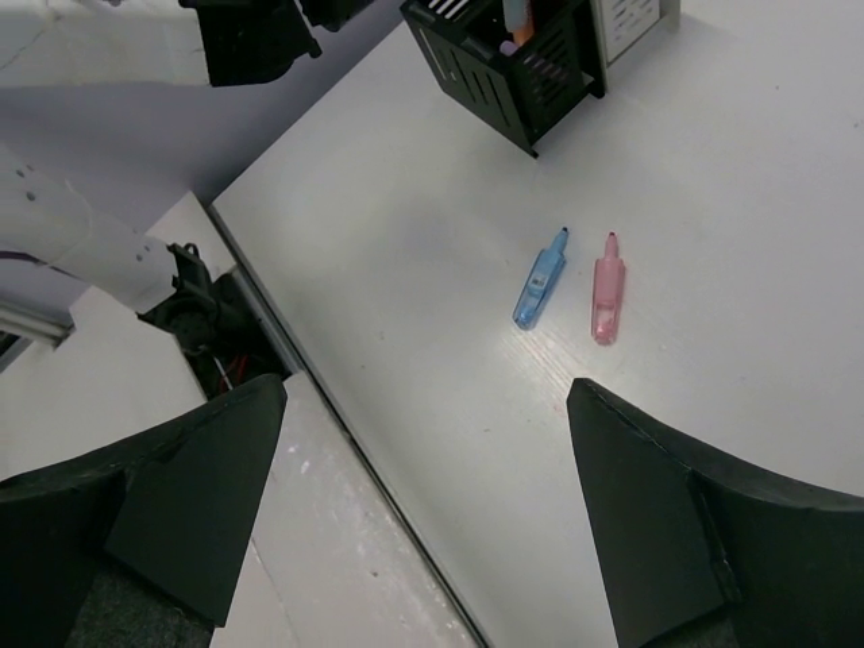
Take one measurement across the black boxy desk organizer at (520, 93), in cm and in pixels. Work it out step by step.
Actual size ≈ 20.2 cm
Opposite edges: (436, 78), (604, 78)
Size in pixels = 604 − 436 = 168 px
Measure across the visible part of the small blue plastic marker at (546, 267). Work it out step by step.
Actual size ≈ 11.5 cm
Opposite edges: (519, 327), (565, 228)
Size in pixels = √((565 − 519)² + (327 − 228)²) = 109 px
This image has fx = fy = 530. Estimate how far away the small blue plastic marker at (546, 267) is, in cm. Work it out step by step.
Depth = focal length × actual size ÷ size in pixels = 530 × 11.5 ÷ 109 = 55.9 cm
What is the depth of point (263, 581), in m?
0.537
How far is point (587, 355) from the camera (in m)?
0.495
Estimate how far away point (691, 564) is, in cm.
7.5
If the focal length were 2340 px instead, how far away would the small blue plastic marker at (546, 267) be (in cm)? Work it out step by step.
Depth = focal length × actual size ÷ size in pixels = 2340 × 11.5 ÷ 109 = 246.9 cm
